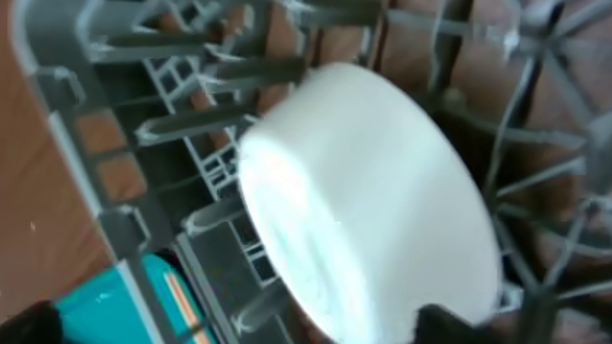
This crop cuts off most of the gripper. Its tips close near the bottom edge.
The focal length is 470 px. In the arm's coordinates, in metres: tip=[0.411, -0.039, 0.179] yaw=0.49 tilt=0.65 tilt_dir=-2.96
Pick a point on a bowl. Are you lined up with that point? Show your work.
Bowl: pixel (372, 210)
Where the gripper would land if it went straight down: (361, 228)
Gap right in the image ≈ 0.002 m
Gap up in the image ≈ 0.006 m
Image right, in the arm's axes = (cos(yaw), sin(yaw)) = (cos(0.49), sin(0.49)) = (0.882, 0.471)
Image up, in the arm's axes = (-sin(yaw), cos(yaw)) = (-0.471, 0.882)
Move = gap right × image right + gap up × image up = 0.002 × (0.882, 0.471) + 0.006 × (-0.471, 0.882) = (-0.001, 0.006) m
New position = tip + move = (0.411, -0.039) + (-0.001, 0.006) = (0.410, -0.033) m
Distance to move = √((-0.001)² + 0.006²) = 0.006 m
Lined up (within 0.02 m)? 0.006 < 0.02, so yes
